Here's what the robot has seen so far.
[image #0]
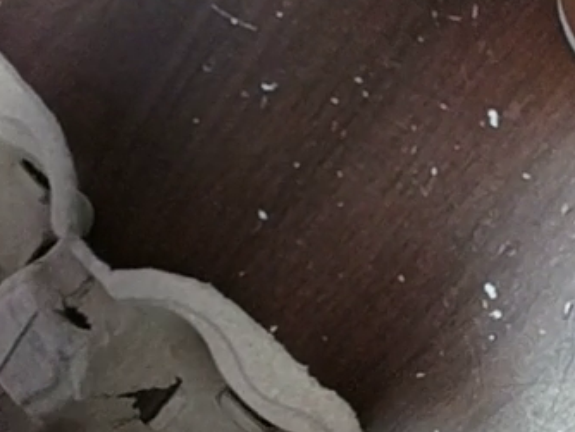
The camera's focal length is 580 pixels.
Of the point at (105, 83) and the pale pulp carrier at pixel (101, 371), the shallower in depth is the pale pulp carrier at pixel (101, 371).
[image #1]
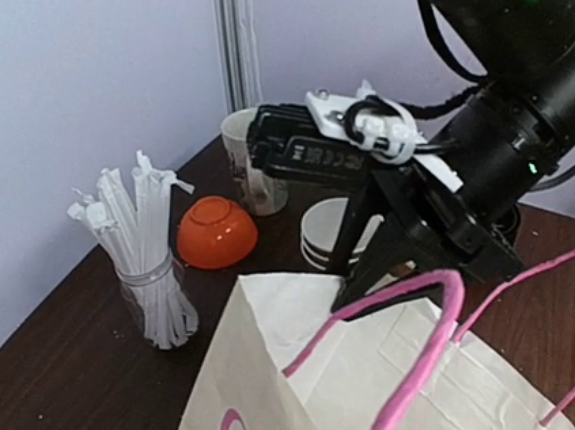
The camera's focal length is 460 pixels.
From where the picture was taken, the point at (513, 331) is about 48.6 centimetres away.
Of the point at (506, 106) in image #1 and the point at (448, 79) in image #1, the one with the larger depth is the point at (448, 79) in image #1.
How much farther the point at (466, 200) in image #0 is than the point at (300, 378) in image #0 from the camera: 3.3 centimetres.
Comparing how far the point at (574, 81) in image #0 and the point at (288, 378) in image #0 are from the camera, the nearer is the point at (288, 378) in image #0.
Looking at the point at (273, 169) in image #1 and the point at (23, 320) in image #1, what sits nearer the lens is the point at (273, 169) in image #1.
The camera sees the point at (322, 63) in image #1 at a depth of 77.0 centimetres.
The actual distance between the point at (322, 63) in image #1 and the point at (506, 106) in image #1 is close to 61.0 centimetres.
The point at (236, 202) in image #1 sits 64.5 centimetres from the camera.
